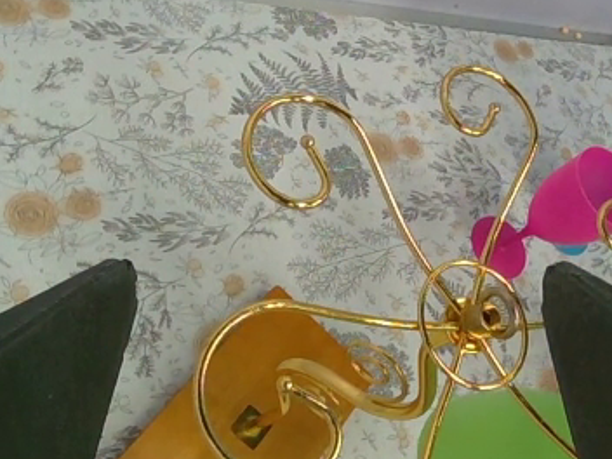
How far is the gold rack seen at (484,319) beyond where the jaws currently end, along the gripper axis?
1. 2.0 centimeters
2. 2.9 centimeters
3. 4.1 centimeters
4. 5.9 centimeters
4
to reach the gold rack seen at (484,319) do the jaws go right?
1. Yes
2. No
1
